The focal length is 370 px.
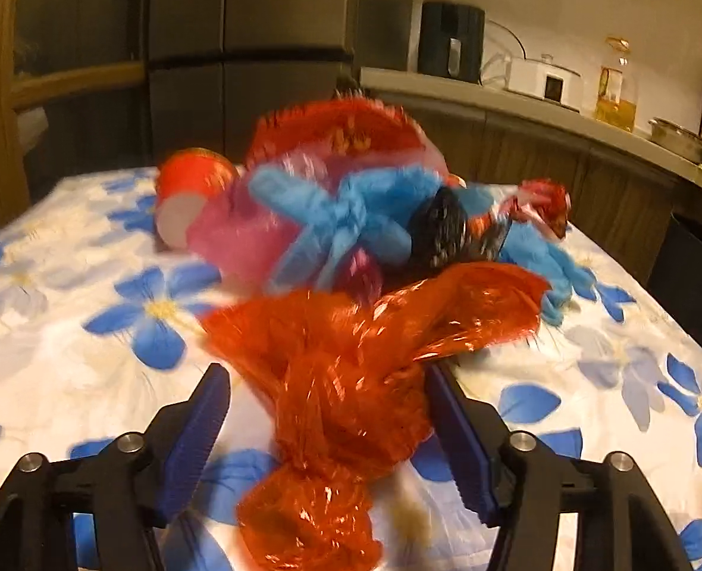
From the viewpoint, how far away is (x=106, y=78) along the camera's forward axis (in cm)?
84.4

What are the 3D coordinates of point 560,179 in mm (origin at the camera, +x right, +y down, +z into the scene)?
(556, -273, 826)

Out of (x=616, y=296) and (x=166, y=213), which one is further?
(x=616, y=296)

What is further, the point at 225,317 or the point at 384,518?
the point at 225,317

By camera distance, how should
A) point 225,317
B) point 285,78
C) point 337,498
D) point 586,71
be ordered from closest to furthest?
point 337,498
point 225,317
point 285,78
point 586,71

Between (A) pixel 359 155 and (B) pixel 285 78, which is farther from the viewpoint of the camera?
(B) pixel 285 78

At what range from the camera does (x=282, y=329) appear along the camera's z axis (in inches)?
5.73

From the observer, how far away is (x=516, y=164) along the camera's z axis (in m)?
0.856

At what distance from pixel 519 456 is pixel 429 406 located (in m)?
0.040

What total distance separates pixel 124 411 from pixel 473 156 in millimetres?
952

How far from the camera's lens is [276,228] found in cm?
19.2

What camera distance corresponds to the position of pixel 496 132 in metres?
0.836

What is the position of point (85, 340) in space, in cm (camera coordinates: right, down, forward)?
(-14.5, 3.1, 16.3)

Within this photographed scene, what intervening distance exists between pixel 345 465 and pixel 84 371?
13.7cm

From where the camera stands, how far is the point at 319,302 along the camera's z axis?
0.463 feet

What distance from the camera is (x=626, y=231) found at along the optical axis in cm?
80.7

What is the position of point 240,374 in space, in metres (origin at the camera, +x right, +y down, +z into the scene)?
(-0.052, 0.043, 0.166)

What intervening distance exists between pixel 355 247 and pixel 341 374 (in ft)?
0.314

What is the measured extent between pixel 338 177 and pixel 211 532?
0.192 m

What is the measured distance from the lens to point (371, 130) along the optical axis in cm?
23.3

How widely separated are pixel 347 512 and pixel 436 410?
41mm

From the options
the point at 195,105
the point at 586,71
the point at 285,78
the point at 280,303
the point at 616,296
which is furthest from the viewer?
the point at 586,71

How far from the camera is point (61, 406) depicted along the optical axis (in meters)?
0.124
